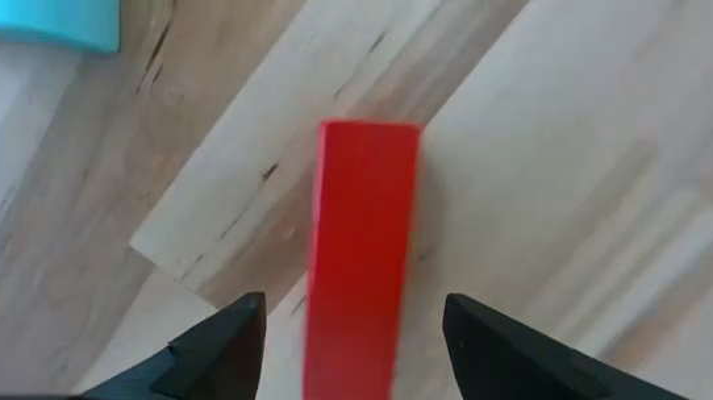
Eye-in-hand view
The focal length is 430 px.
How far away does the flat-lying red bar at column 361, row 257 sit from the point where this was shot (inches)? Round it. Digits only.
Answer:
4
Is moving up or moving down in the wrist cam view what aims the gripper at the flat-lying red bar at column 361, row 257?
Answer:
up
